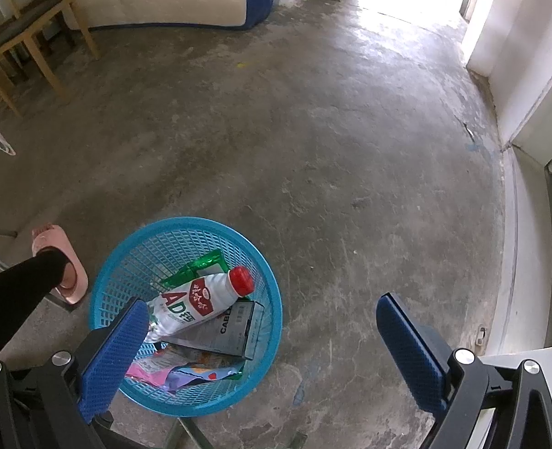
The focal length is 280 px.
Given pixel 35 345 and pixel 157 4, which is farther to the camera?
pixel 157 4

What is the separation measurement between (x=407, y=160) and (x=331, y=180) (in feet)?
0.730

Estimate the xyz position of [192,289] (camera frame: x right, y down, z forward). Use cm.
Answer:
(-10.8, 8.5, 35.1)

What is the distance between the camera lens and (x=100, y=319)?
0.302 m

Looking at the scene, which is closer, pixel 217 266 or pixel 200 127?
pixel 217 266

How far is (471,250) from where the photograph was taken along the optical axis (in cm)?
54.7

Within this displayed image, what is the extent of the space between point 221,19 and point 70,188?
0.861 metres

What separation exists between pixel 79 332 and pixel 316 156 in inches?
26.91

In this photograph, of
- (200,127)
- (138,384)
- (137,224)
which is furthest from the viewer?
(200,127)

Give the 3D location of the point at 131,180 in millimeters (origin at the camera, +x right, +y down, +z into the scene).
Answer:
(-362, -111, 638)

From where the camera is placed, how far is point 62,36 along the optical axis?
42.48 inches

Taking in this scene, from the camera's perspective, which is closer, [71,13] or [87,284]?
[87,284]

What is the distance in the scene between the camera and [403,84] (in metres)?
0.793

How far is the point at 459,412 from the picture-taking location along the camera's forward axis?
48mm

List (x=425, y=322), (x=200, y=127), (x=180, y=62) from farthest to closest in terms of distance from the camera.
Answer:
(x=180, y=62)
(x=200, y=127)
(x=425, y=322)

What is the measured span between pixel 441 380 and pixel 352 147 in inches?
26.11

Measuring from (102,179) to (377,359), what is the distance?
2.536ft

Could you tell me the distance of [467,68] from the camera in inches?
34.78

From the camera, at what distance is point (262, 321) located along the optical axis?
13.61 inches

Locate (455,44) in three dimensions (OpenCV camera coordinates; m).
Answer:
(0.923, -0.894, 0.985)

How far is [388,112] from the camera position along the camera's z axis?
72.7 cm

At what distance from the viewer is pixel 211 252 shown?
39.2cm

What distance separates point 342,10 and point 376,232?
117.2 centimetres
